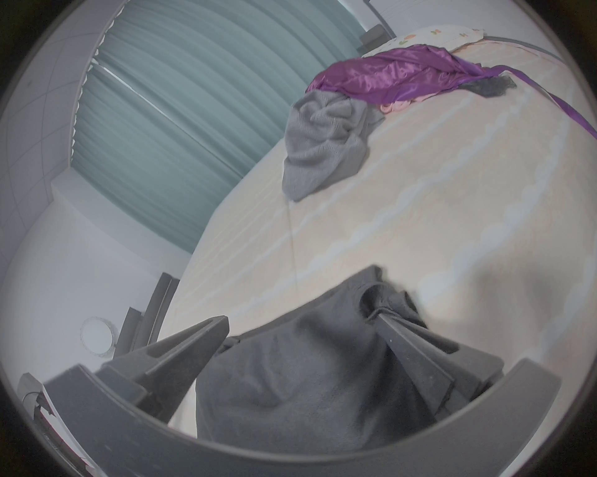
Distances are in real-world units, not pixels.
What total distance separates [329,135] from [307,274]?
19.0 cm

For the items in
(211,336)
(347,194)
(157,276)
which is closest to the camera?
(211,336)

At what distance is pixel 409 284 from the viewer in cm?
9.7

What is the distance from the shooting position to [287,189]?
28.4cm

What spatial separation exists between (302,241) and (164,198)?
84.57 inches

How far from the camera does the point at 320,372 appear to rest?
0.294 feet

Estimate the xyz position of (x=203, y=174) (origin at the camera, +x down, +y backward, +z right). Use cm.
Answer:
(-65.5, -144.0, -97.3)

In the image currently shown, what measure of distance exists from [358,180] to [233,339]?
26.6cm

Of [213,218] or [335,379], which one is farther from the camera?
[213,218]

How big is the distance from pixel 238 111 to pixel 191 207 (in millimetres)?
1217

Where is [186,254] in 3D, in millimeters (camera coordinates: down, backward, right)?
(238, -2196, -1744)

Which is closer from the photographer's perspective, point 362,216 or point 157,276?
point 362,216

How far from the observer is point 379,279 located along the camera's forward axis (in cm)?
11.3

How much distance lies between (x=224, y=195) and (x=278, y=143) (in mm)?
918

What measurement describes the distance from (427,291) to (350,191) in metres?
0.145

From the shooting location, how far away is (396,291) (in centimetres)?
10.1

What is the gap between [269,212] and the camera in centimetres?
34.3

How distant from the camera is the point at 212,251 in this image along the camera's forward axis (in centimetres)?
55.0

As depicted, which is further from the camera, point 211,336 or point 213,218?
point 213,218

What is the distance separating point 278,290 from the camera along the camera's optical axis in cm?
18.8

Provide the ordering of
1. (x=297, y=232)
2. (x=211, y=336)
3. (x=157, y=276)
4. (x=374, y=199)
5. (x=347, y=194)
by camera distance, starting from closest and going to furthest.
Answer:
(x=211, y=336) < (x=374, y=199) < (x=347, y=194) < (x=297, y=232) < (x=157, y=276)

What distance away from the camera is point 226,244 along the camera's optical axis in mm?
460

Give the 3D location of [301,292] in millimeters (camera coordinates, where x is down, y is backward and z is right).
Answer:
(56, -162, 4)
